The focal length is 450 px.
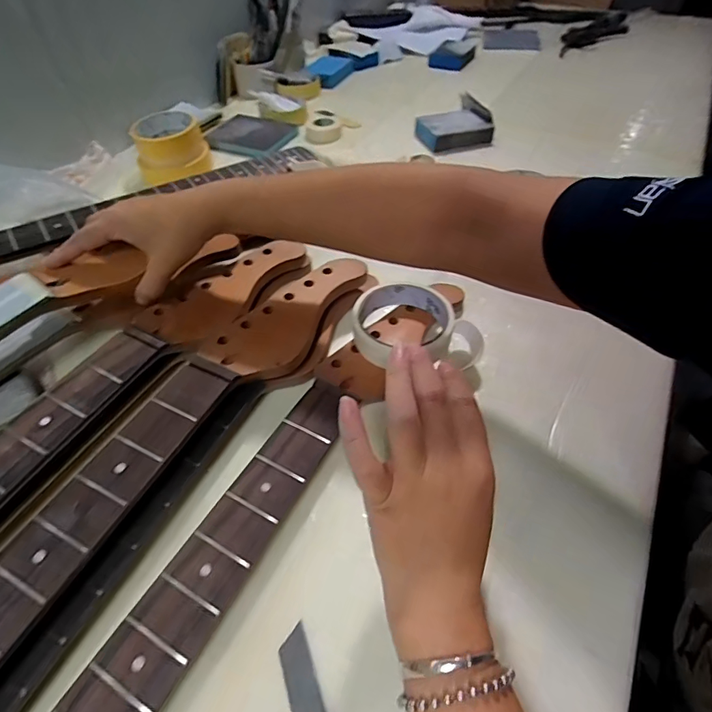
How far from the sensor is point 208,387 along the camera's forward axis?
32.9 centimetres

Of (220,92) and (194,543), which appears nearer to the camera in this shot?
(194,543)

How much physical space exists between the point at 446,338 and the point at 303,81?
650 mm

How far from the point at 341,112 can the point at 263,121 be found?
14.0 cm

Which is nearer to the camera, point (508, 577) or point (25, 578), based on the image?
point (25, 578)

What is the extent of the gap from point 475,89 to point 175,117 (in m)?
0.558

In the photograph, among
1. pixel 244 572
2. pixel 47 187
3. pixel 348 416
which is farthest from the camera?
pixel 47 187

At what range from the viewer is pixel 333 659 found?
265 mm

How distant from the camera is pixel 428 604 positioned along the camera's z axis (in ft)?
0.758

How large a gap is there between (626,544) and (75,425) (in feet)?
1.273

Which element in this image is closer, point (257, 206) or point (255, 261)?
point (257, 206)

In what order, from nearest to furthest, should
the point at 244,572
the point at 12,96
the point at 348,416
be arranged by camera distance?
the point at 348,416, the point at 244,572, the point at 12,96

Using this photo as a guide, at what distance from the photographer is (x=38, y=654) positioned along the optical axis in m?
0.247

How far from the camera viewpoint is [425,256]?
1.077ft

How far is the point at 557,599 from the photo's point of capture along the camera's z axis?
284 mm

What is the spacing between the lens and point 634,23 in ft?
2.840

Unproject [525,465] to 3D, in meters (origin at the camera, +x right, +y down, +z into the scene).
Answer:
(0.130, 0.084, 0.343)

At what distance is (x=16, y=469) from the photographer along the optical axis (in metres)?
0.290

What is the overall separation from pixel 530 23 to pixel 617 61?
0.198 m

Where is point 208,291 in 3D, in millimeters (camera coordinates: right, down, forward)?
(-137, -60, 415)

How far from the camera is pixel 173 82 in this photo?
0.734 m

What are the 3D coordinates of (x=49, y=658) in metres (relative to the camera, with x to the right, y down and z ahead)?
(-0.169, 0.167, 0.246)

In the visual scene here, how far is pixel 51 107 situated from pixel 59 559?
639mm
